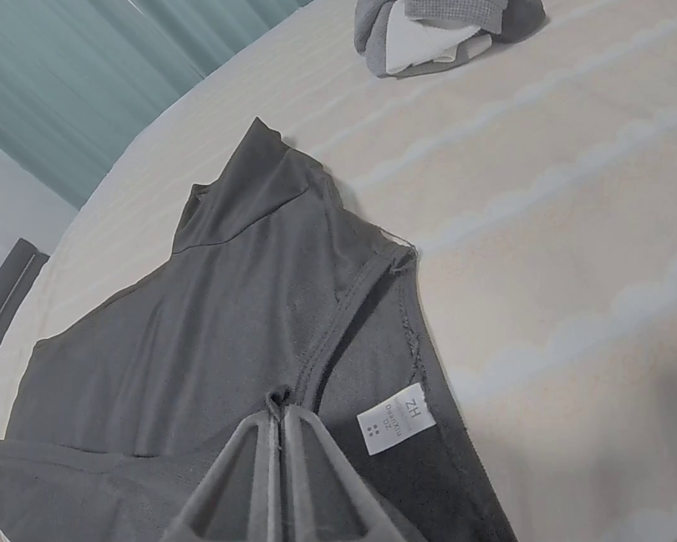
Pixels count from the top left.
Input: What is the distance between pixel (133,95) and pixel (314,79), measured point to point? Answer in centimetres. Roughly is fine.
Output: 155
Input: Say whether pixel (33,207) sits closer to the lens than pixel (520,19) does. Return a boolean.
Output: False
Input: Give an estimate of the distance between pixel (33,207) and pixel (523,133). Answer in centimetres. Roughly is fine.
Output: 274
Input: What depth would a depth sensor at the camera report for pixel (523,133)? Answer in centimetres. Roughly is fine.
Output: 19
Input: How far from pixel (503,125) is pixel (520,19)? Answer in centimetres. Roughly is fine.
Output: 12
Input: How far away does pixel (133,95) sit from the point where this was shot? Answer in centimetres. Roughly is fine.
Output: 136
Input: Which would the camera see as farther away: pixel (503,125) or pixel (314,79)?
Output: pixel (314,79)
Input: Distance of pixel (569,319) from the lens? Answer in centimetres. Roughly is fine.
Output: 13
